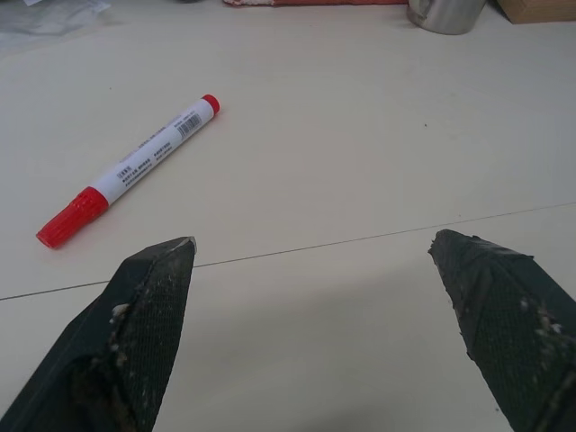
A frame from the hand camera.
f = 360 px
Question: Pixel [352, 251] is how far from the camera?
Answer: roughly 19.7 centimeters

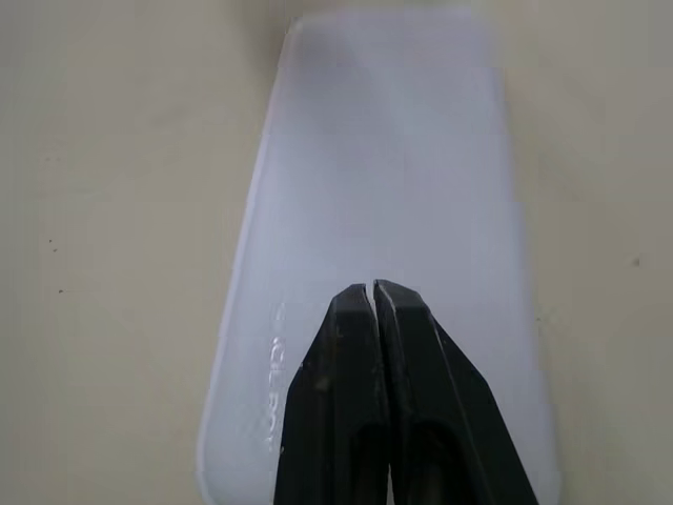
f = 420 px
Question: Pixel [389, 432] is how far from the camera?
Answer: roughly 6.0 centimeters

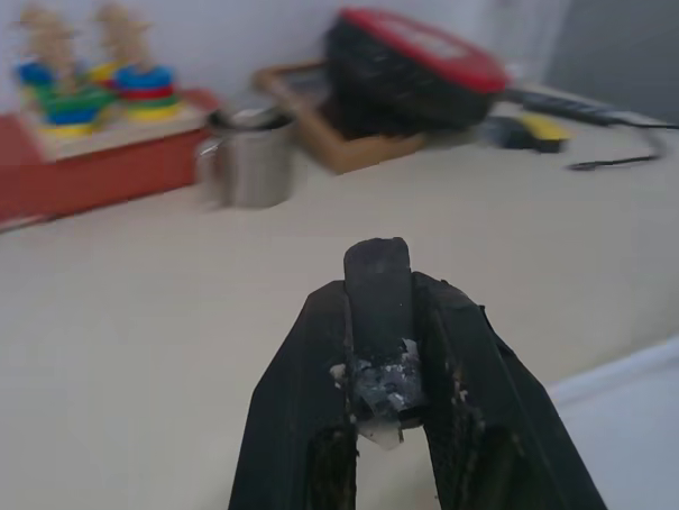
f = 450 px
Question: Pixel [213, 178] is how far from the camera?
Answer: roughly 44.9 centimeters

